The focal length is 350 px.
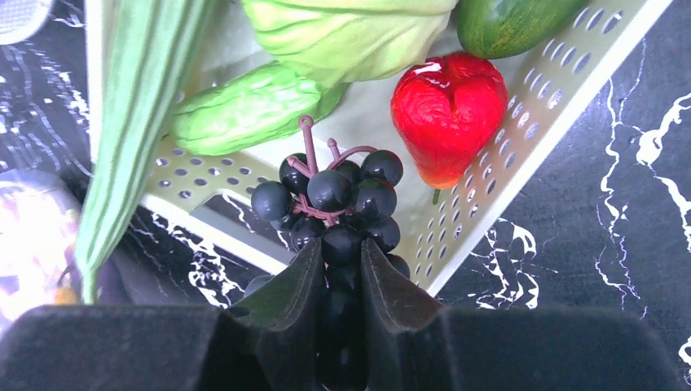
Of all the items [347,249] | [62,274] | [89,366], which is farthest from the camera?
[62,274]

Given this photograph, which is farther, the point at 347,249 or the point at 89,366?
the point at 347,249

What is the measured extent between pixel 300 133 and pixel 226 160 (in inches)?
2.25

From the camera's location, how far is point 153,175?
0.713 feet

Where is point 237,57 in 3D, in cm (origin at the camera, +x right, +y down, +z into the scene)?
(-7.3, -9.6, 23.7)

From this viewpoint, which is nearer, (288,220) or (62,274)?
(288,220)

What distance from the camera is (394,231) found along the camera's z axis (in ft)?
0.49

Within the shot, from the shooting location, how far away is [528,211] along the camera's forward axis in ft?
0.78

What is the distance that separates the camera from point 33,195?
0.32m

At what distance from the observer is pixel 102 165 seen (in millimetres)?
178

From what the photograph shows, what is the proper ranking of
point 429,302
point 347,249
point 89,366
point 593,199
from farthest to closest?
point 593,199, point 347,249, point 429,302, point 89,366

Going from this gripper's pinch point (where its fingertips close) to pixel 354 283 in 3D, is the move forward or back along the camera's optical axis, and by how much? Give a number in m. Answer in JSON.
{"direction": "back", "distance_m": 0.027}

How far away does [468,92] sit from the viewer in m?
0.16

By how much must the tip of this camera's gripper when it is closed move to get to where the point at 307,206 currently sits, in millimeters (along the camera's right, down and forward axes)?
(-16, -16, 14)

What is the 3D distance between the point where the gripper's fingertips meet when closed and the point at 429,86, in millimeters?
85

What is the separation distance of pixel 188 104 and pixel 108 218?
3.20 inches

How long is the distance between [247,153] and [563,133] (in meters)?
0.21

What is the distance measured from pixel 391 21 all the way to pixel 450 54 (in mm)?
64

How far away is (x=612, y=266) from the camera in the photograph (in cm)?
24.0

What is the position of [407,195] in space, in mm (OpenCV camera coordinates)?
(44, -3, 251)

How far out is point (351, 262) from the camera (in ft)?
0.44

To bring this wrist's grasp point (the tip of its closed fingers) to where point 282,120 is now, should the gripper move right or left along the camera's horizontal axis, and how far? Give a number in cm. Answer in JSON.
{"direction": "left", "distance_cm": 3.6}

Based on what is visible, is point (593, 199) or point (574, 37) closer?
point (574, 37)

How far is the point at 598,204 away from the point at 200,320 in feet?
0.84

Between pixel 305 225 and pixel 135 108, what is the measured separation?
10.1 centimetres

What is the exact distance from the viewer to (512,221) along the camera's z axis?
243 millimetres

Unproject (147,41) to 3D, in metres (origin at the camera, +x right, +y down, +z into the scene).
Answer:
(-0.090, -0.071, 0.158)
